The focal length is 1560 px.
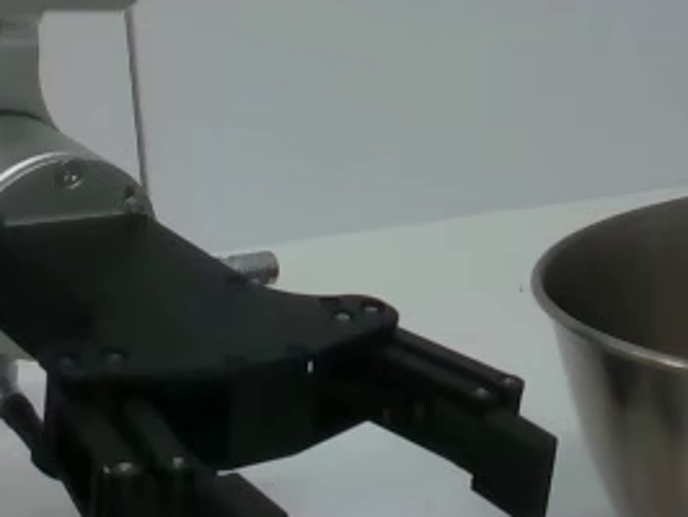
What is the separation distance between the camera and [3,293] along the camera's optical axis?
1.277 ft

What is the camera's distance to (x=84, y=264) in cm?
38.1

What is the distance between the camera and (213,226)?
2.891ft

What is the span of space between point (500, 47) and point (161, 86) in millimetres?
203

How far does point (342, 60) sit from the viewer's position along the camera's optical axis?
881 mm

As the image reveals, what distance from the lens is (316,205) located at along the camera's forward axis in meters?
0.897

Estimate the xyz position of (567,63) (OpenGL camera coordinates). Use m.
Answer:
(0.134, 0.117, -0.931)

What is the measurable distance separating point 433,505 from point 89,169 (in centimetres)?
16.2

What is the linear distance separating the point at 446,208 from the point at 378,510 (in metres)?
0.450

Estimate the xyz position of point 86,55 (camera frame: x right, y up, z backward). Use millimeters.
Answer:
(-136, 108, -833)

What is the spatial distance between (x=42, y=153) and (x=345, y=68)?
1.600ft

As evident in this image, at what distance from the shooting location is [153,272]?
38.0 centimetres

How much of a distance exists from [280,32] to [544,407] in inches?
13.95

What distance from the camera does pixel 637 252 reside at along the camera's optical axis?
17.81 inches

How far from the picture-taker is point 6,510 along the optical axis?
20.35 inches

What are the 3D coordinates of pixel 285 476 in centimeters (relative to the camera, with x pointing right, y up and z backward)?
(-1.9, -7.3, -52.8)

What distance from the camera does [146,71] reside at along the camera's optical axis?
845mm

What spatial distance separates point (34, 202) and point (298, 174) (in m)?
0.491
